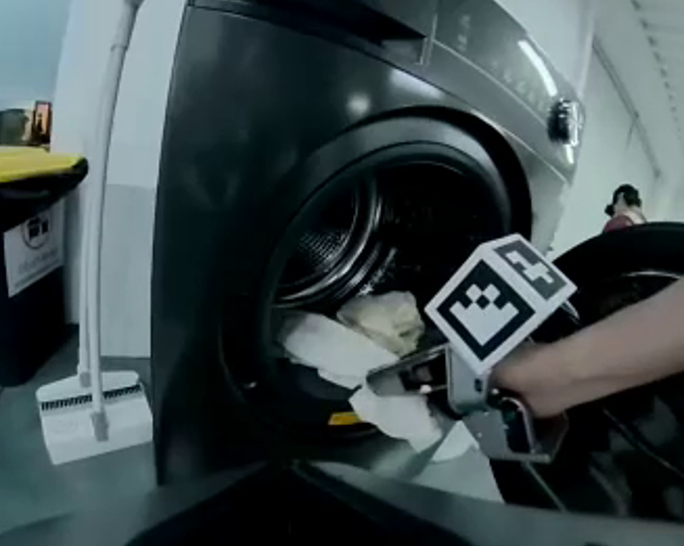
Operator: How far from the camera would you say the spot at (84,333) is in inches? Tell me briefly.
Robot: Looks like 18.5 inches.
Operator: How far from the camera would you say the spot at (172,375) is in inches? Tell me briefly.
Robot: Looks like 11.0 inches.
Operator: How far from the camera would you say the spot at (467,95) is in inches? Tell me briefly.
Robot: Looks like 11.7 inches.
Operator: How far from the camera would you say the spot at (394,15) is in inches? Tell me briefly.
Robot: Looks like 9.4 inches.
